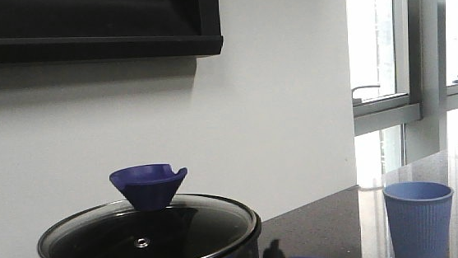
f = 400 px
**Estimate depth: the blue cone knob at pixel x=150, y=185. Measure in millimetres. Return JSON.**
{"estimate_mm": 300}

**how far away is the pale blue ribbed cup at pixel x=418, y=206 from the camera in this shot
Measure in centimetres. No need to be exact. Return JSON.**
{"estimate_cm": 47}

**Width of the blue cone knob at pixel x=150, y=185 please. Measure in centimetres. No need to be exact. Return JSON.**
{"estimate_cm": 5}

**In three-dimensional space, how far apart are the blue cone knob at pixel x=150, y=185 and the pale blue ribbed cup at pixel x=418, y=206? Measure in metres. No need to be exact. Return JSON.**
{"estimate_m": 0.32}

